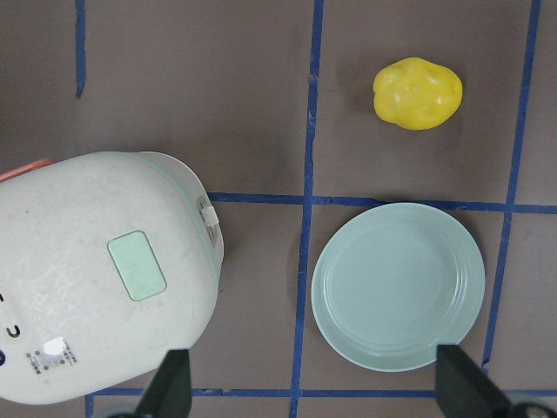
**What is the distance between the camera and the pale green button? Answer in cm. Leave out the unit.**
26.5

**Need the left-right offset of the pale green button wrt the fingertips. Answer in cm. Leave out the unit. Count right as positive.**
-11.1

**How far forward along the gripper's axis does the green plate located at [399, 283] sit relative to the gripper's fingertips? Answer in cm. Leave out the unit.**
30.9

**How much left-right adjustment before the fingers are lined up with the green plate? Answer in cm. Leave out the unit. Positive means right.**
12.6

